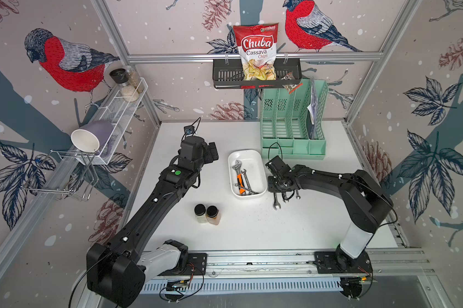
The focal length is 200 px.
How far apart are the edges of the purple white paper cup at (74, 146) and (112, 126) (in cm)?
12.2
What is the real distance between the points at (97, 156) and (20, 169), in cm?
16.7
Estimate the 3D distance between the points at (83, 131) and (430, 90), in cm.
117.8
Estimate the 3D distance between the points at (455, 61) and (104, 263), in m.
1.089
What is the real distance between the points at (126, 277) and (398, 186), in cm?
104.3
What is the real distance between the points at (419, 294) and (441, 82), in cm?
74.7
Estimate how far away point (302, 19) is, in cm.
85.8
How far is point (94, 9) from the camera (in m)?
0.767
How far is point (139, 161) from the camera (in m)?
1.105
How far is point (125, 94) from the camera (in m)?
0.845
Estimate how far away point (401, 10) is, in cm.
80.9
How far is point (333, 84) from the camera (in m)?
1.120
